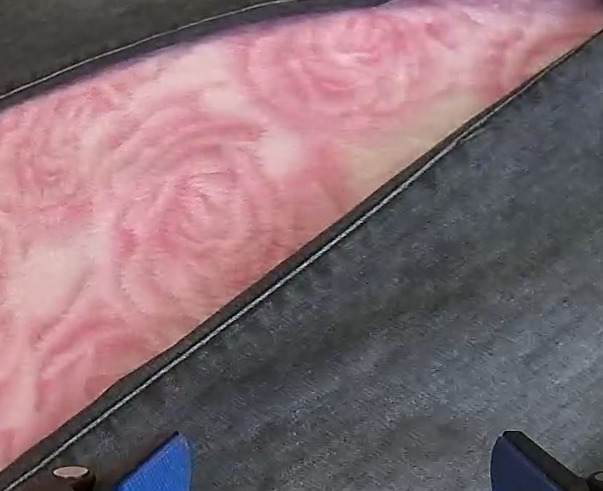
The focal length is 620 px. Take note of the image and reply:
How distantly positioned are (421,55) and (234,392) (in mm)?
183

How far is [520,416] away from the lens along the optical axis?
0.699ft

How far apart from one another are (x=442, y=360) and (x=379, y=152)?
100 mm

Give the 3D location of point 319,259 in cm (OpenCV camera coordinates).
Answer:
(0.7, 0.6, 25.1)

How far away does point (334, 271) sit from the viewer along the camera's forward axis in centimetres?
24.9

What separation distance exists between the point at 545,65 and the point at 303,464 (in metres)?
0.214

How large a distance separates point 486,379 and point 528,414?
0.021 metres

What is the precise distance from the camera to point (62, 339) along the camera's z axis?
269 mm

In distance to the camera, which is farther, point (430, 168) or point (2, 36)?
point (2, 36)

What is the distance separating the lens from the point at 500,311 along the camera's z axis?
230 mm

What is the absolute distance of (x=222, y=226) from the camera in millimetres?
277

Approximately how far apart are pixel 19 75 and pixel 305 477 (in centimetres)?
28.0

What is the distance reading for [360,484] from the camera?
0.706 ft

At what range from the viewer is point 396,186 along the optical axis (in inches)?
10.22

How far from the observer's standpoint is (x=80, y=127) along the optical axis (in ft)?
1.058

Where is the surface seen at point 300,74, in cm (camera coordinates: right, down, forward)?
(-0.1, -8.6, 30.5)

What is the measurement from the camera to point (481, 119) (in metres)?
0.261

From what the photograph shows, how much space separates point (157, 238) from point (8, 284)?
8.4 centimetres

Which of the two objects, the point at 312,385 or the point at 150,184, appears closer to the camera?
the point at 312,385

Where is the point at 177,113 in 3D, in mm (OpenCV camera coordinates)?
(-64, -68, 310)

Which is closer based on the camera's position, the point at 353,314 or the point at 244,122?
the point at 353,314
